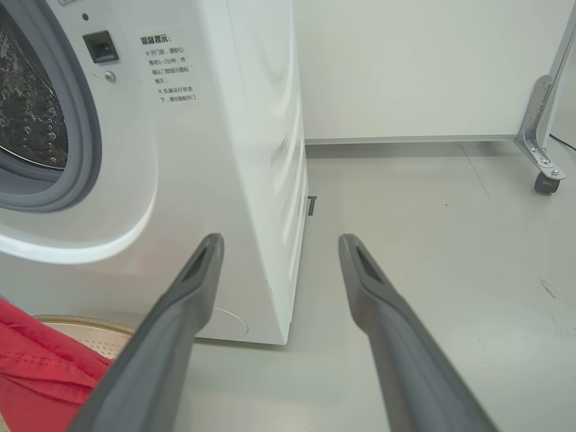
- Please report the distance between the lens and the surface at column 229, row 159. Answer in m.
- Estimated at 0.234 m.
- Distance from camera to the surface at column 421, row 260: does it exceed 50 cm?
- yes
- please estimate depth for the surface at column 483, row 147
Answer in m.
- Somewhere near 0.884 m.
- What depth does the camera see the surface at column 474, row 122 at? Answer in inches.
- The surface at column 474, row 122 sits about 30.9 in away.
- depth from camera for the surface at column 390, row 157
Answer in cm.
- Around 89.2 cm.
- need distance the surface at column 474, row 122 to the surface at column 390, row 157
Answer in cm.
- Roughly 21.9 cm.
